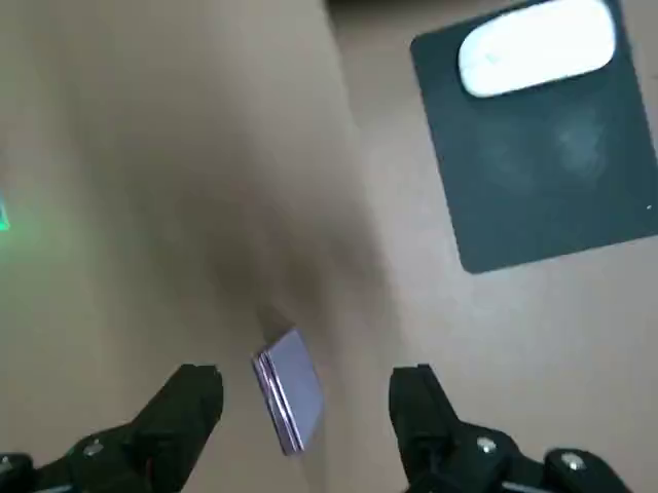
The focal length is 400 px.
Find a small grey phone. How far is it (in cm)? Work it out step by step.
Pixel: (290, 390)
Endpoints: (274, 342), (309, 442)
Apparent size = sqrt((309 - 274)^2 + (442 - 342)^2) = 106 px
True size ≈ 7.7 cm
Distance from the camera = focal length * true size / apparent size = 400 * 7.7 / 106 = 29.1 cm
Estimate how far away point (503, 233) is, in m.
0.33
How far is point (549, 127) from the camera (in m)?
0.32
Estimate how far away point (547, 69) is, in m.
0.30
